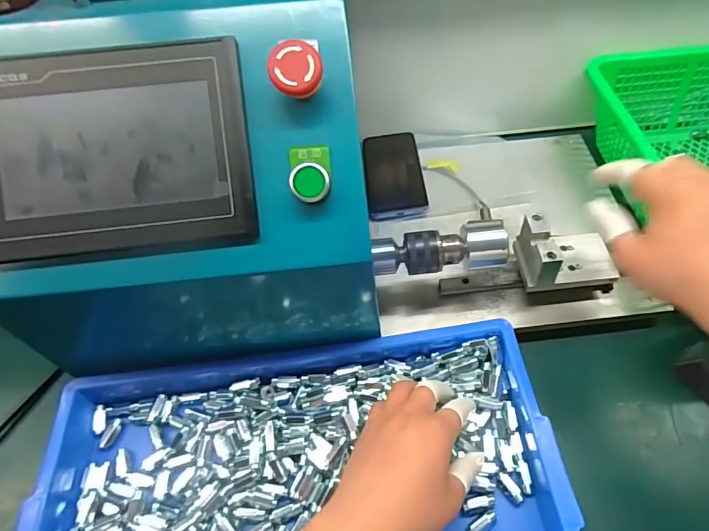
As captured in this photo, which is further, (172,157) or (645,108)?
(645,108)

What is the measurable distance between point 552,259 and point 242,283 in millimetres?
329

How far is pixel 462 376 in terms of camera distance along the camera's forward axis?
0.447m

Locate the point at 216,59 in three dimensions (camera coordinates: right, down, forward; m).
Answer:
(-0.099, -0.151, 0.364)

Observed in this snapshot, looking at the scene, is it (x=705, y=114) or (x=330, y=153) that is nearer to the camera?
(x=330, y=153)

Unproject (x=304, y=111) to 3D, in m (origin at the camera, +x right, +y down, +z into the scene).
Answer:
(-0.036, -0.117, 0.368)

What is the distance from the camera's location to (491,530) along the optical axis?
380 millimetres

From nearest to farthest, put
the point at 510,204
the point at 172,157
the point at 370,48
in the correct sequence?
1. the point at 172,157
2. the point at 510,204
3. the point at 370,48

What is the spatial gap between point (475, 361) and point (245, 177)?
0.266 metres

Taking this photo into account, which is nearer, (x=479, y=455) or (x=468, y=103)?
(x=479, y=455)

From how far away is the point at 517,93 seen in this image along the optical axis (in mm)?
660

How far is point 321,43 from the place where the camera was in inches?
14.46

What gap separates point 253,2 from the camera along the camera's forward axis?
0.371 metres

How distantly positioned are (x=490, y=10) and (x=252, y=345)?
533 mm

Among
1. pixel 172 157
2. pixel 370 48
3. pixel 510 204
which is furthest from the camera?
pixel 370 48

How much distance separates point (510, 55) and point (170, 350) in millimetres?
577

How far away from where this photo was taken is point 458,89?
66.2 centimetres

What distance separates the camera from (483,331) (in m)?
0.457

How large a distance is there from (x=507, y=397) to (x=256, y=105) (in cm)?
33.3

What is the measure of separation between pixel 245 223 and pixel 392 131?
36.6 centimetres

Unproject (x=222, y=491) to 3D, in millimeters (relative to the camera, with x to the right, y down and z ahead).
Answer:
(-112, 196, 418)

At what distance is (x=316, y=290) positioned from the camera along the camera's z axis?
1.714 ft

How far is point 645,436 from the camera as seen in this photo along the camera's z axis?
423 millimetres
